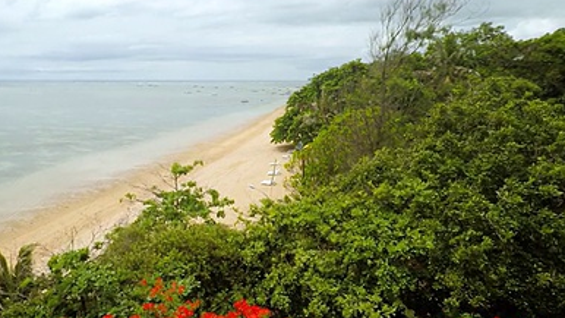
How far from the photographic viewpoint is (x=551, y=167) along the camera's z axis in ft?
19.7

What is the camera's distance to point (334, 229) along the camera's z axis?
6.30 meters

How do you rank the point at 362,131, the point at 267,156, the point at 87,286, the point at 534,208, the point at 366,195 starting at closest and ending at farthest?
1. the point at 87,286
2. the point at 534,208
3. the point at 366,195
4. the point at 362,131
5. the point at 267,156

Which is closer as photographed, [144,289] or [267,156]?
[144,289]

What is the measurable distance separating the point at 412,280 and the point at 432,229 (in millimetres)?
798

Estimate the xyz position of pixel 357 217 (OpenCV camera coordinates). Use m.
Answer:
(1.14, 0.94, 6.35)

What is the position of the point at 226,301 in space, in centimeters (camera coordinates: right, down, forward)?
(-92, 219, 581)

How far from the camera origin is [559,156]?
253 inches

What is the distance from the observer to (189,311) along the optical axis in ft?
15.2

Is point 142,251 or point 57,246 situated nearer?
point 142,251

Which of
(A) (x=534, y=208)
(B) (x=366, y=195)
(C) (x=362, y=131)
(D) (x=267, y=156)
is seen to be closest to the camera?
(A) (x=534, y=208)

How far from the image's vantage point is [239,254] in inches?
250

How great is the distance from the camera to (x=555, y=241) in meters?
5.40

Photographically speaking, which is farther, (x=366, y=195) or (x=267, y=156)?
(x=267, y=156)

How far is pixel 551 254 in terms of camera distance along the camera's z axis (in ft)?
18.0

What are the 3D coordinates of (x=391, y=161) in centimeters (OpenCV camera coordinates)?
(204, 5, 780)

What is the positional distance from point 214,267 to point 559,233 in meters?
4.79

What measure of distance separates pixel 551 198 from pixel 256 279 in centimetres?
432

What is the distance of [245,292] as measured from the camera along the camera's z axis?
234 inches

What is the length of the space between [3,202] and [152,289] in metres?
15.9

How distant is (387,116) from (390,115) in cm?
9

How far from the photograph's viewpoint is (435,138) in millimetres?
7887

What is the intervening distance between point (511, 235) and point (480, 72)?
29.9 feet
